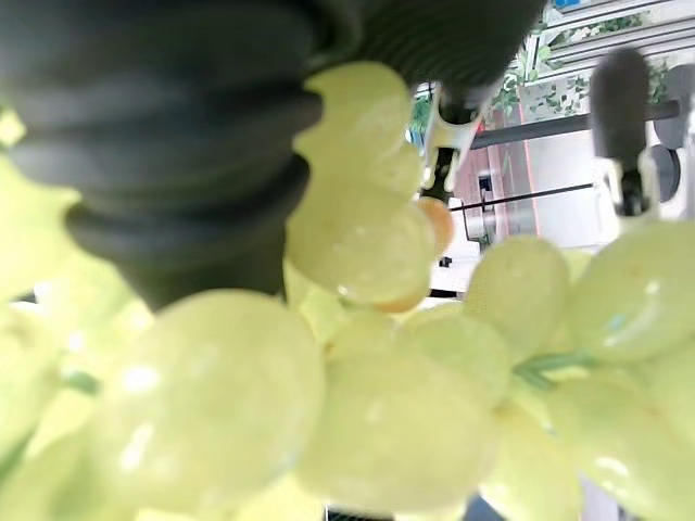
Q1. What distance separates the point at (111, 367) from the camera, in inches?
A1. 2.9 inches

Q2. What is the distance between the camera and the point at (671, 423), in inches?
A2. 2.9 inches

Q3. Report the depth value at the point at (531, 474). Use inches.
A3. 3.2 inches

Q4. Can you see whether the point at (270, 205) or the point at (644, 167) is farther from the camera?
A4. the point at (644, 167)

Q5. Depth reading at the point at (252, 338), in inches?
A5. 2.4 inches

